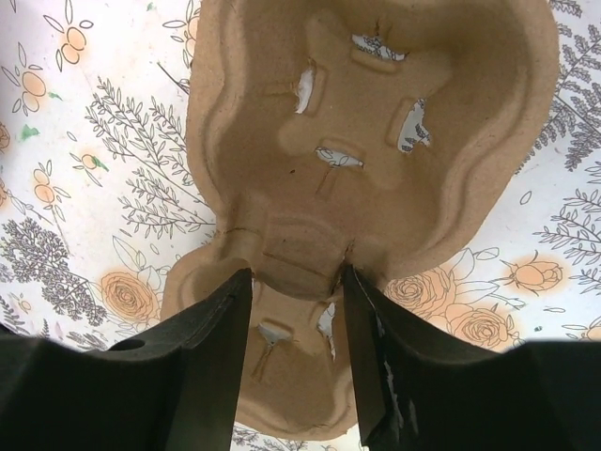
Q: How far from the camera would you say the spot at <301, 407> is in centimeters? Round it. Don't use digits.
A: seventeen centimetres
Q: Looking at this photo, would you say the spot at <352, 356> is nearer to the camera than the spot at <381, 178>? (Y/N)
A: Y
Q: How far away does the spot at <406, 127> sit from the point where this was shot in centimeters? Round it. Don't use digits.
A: fifteen centimetres
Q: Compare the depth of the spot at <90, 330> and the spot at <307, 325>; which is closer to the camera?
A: the spot at <307, 325>
